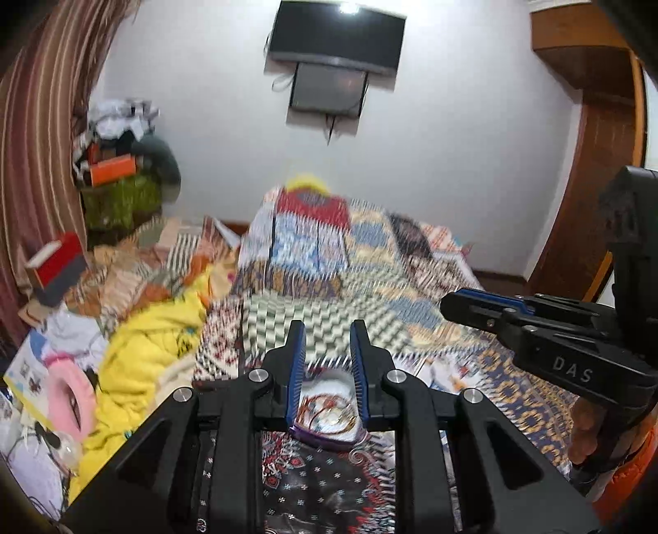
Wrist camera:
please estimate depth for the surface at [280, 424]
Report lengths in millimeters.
I'd say 66 millimeters.
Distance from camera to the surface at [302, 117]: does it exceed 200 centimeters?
Nope
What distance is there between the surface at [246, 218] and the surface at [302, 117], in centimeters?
~74.7 centimeters
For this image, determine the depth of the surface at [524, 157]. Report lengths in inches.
54.1 inches.
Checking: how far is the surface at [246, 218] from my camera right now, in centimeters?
159.5 centimeters.
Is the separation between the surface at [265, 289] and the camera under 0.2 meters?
Nope
